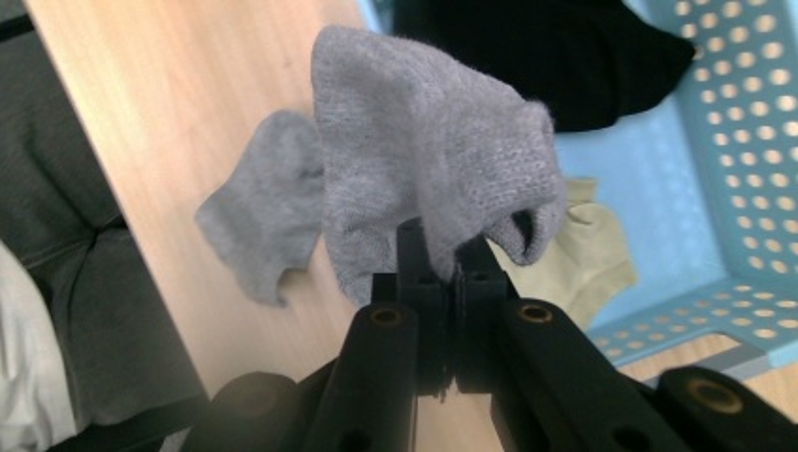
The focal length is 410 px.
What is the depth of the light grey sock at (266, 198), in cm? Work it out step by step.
Actual size ≈ 7.5 cm
Edge pixels: (231, 173), (317, 235)
Size in pixels = sqrt((317 - 231)^2 + (235 - 173)^2) = 106 px
Depth = focal length * actual size / size in pixels = 410 * 7.5 / 106 = 29.0 cm
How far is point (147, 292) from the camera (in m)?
0.390
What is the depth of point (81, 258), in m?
0.401
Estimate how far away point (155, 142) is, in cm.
28.7
